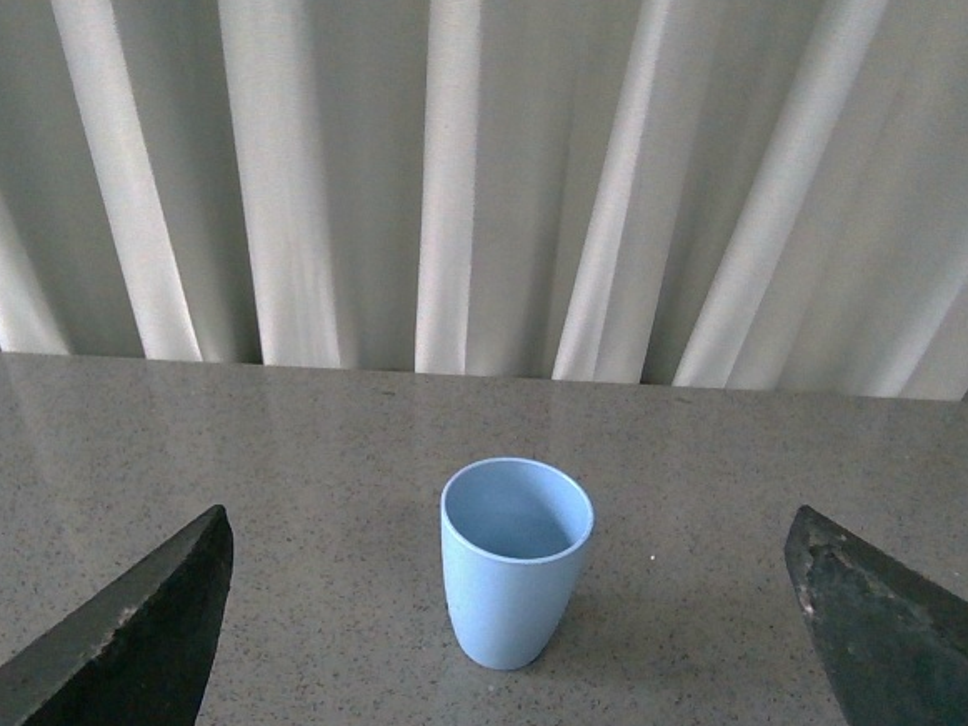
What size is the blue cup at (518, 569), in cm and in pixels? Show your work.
Real span ≈ 11.7 cm
Edges: (518, 458), (518, 666)
Span in the image = 666 - 458 = 208 px
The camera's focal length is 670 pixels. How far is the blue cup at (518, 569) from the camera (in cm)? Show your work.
Distance from the camera = focal length · real span / span in the image = 670 · 11.7 / 208 = 37.7 cm
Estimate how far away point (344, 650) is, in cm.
39.1
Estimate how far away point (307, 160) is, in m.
0.541
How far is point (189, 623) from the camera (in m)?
0.084
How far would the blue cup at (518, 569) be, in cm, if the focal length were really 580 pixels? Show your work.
Distance from the camera = focal length · real span / span in the image = 580 · 11.7 / 208 = 32.6 cm
